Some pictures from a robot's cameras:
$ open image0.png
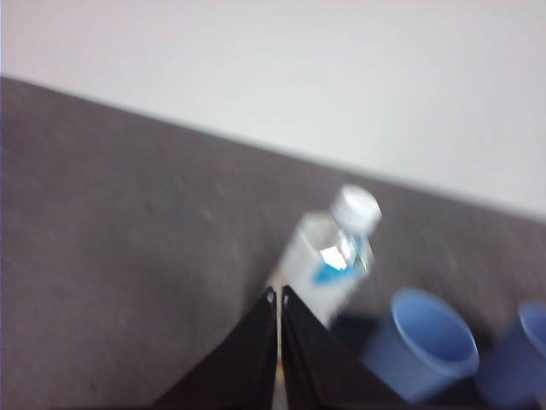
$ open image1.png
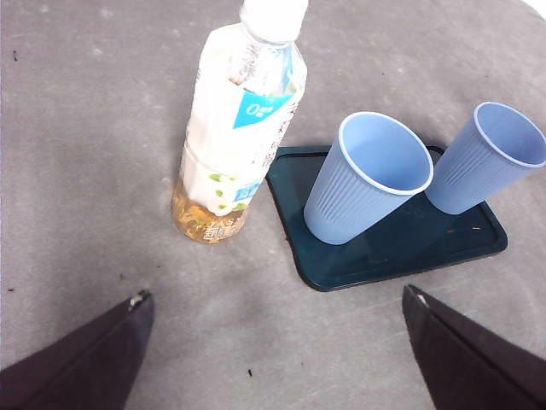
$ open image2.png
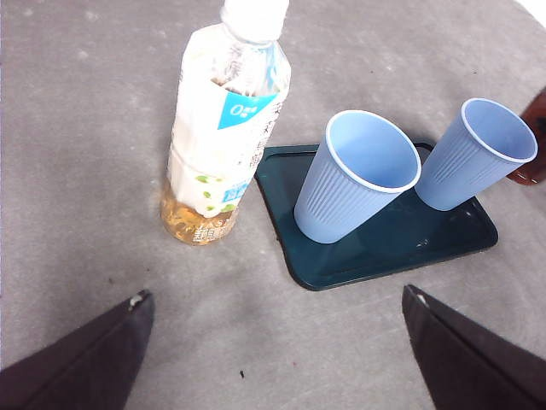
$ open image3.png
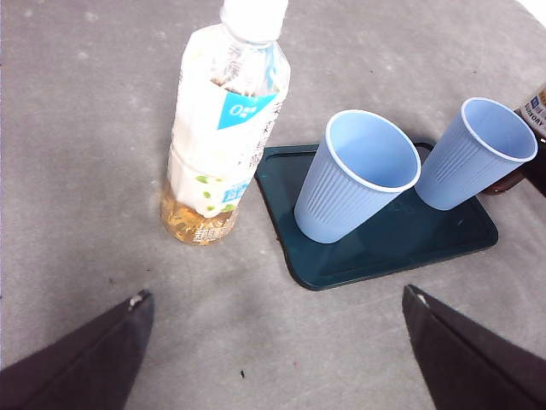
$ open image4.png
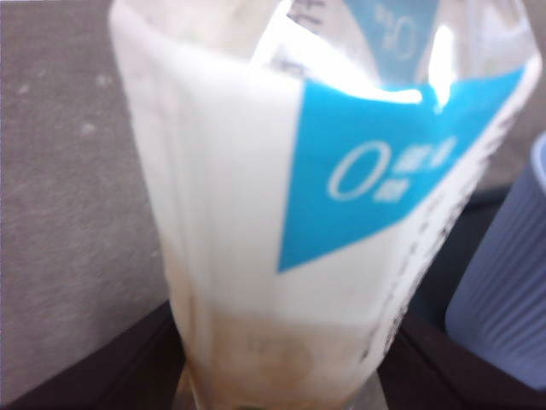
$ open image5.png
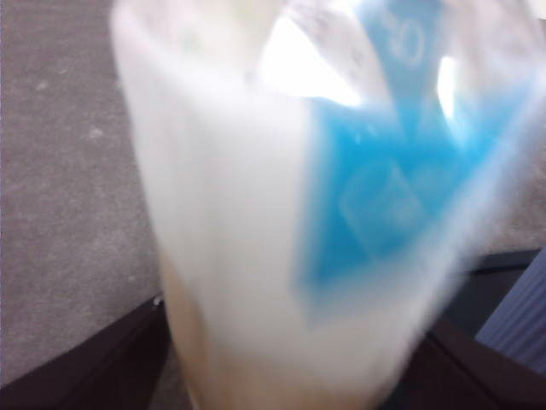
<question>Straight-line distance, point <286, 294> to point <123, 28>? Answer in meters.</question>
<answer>0.306</answer>
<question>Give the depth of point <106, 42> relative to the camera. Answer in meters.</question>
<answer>0.389</answer>
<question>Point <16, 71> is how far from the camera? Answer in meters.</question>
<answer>0.335</answer>
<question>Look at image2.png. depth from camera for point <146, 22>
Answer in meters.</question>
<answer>0.472</answer>
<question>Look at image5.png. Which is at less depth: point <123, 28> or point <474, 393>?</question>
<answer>point <474, 393></answer>
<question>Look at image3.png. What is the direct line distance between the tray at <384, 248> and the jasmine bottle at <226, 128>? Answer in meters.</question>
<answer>0.234</answer>
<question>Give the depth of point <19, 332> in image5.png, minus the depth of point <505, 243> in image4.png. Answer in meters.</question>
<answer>0.042</answer>
